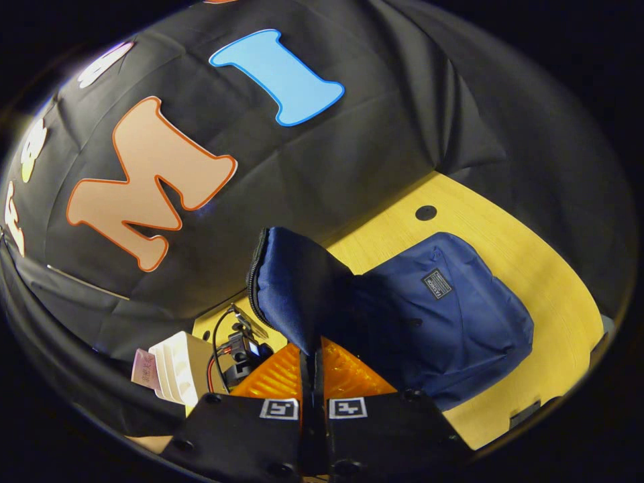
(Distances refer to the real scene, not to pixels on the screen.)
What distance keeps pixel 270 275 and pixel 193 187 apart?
356 mm

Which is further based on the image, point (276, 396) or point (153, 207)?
point (153, 207)

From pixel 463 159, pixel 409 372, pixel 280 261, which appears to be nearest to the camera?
pixel 280 261

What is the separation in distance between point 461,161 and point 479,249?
351 mm

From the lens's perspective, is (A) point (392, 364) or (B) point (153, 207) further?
(B) point (153, 207)

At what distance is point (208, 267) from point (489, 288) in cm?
58.7

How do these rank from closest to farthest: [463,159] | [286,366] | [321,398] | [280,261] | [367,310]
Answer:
[321,398] < [286,366] < [280,261] < [367,310] < [463,159]

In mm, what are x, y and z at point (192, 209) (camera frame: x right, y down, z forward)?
(-275, -79, 391)

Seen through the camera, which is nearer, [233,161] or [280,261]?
[280,261]

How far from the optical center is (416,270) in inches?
12.86

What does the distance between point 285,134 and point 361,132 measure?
17.0 cm

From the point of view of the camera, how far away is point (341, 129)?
1.335 feet

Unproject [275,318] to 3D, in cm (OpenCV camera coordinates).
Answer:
(-2.9, 5.5, 12.4)

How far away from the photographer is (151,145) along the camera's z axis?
0.911 ft

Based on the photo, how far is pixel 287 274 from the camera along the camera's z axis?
149 millimetres

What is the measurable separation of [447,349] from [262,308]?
0.25 metres

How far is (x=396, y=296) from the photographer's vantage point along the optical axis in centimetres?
32.0

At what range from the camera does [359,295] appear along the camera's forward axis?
0.36 m

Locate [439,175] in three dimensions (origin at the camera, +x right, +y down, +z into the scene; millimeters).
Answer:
(360, -232, 559)

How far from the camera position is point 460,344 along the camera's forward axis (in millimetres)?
205

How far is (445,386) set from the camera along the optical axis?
17.5cm

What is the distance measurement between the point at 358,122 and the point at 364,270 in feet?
1.25

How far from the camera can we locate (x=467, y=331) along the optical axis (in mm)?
212
